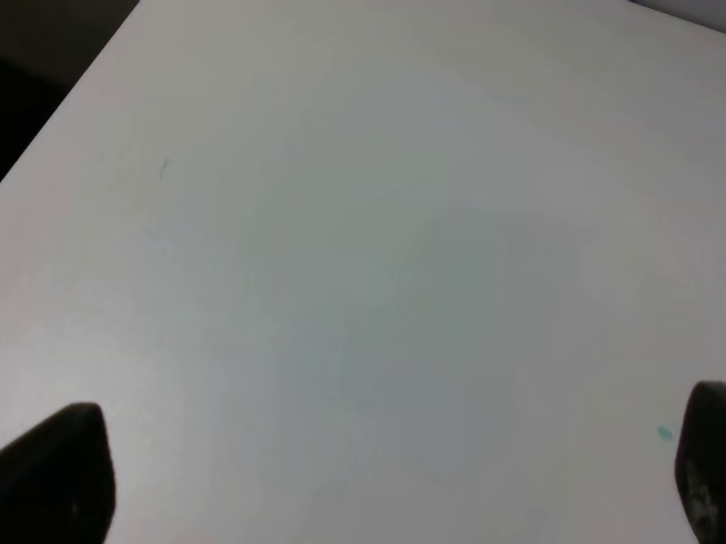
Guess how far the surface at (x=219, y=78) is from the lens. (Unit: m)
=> Around 0.520m.
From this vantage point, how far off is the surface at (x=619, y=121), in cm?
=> It's about 57.2cm away.
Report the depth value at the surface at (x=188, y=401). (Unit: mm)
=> Estimated at 368mm.
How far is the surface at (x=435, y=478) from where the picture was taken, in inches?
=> Approximately 14.4in.
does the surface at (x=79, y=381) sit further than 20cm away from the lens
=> yep
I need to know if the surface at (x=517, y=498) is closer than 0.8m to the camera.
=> yep
